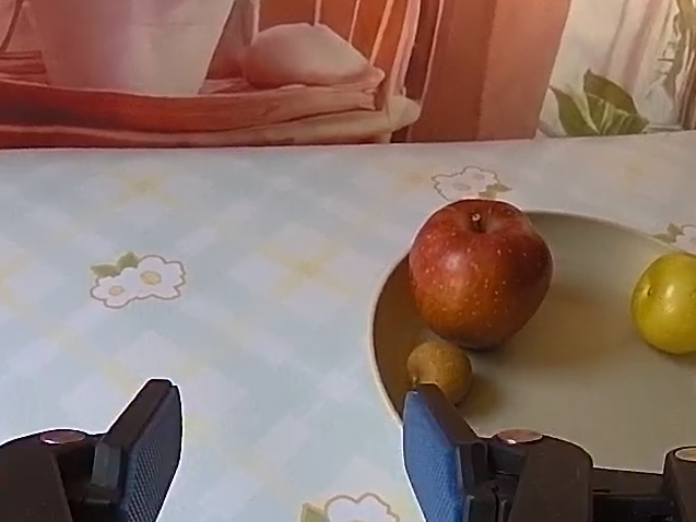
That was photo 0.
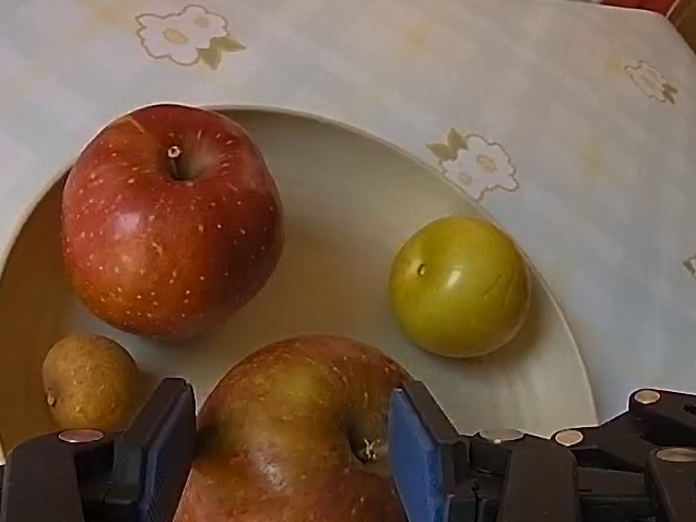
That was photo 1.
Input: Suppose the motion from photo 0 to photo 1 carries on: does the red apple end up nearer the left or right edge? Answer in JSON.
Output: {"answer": "left"}
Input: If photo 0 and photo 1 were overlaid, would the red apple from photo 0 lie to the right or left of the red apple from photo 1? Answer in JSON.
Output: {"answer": "right"}
